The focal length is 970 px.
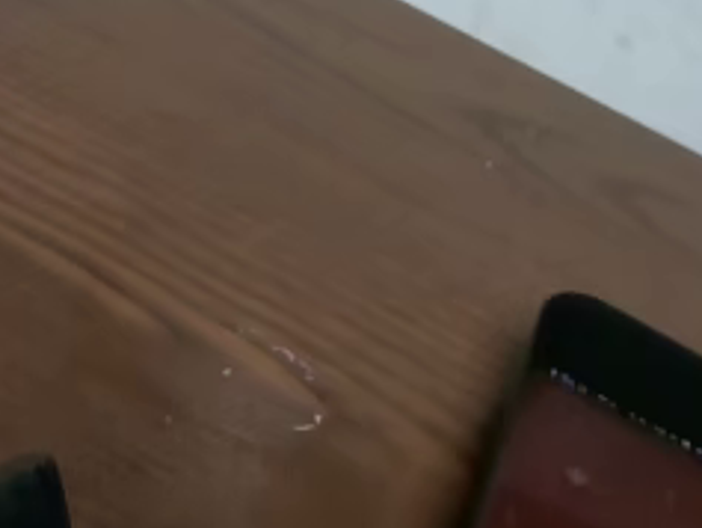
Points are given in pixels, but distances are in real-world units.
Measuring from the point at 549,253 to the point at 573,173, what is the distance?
8.8 cm

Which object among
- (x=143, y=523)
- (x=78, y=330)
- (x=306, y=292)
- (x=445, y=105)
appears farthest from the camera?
(x=445, y=105)

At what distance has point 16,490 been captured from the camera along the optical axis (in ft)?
0.298

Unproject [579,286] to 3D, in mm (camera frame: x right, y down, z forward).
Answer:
(106, 10, 442)

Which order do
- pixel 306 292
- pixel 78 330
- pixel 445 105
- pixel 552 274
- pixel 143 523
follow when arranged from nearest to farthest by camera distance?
1. pixel 143 523
2. pixel 78 330
3. pixel 306 292
4. pixel 552 274
5. pixel 445 105

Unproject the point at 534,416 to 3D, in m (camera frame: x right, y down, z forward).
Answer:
(0.069, 0.056, 0.359)

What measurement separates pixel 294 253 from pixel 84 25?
165mm

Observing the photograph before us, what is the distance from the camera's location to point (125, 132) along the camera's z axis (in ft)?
1.346

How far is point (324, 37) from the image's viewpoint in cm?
53.6

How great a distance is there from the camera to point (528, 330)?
0.404 m

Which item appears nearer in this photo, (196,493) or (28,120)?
(196,493)

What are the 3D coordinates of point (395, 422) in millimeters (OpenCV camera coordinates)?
(16, 54, 341)

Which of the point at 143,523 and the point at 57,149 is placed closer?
the point at 143,523

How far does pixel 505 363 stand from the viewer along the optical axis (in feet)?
1.256

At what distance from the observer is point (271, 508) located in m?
0.298

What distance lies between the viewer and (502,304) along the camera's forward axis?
41.3 cm

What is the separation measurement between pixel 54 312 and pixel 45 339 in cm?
1.2

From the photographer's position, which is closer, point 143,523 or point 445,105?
point 143,523

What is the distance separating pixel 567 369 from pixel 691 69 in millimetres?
288

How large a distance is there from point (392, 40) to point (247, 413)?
1.010 feet

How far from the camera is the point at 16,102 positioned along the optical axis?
39.9 centimetres

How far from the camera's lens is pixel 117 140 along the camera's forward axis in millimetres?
403

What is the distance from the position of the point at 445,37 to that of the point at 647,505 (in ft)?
1.124
